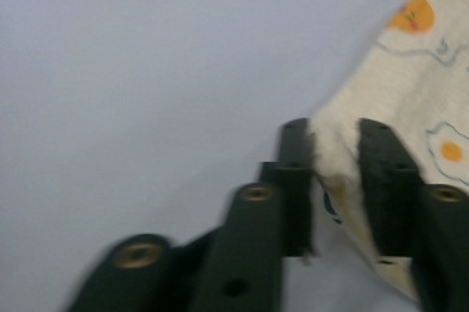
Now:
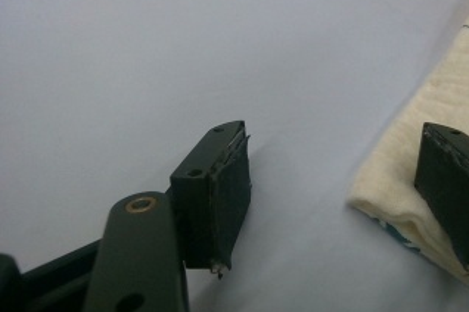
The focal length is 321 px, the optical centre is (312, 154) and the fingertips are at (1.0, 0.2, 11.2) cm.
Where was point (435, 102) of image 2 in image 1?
[352, 105]
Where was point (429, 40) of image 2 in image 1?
[346, 61]
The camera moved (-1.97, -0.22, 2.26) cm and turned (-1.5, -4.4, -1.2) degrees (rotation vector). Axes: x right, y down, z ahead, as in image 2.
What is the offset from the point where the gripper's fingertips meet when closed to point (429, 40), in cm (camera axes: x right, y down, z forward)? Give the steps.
Match in image 1: (346, 61)
Lens distortion: small
Without the rotation = (346, 61) rotated by (1.5, 4.4, 1.2) degrees = (374, 52)
Disparity in x = 374 - 429 = -55 px
Pixels from centre = 374 - 312 = 62 px
Depth = (focal length * move right - pixels from centre * move ahead) / disparity = (321 * (-1.97) - 62 * 2.26) / (-55) = (-632.37 - 140.12) / (-55) = -772.49 / (-55) = 14.0 cm
Right of the camera = (x - centre x) * depth / focal length = (429 - 312) * 14.0 / 321 = 5.1 cm
Down from the camera = (y - centre y) * depth / focal length = (40 - 154) * 14.0 / 321 = -5.0 cm
Offset = (right, down, depth) - fingertips = (5.1, -5.0, 14.0) - (1.0, 0.2, 11.2) = (4.1, -5.2, 2.8) cm
If I closed now, would that point be between the fingertips? no
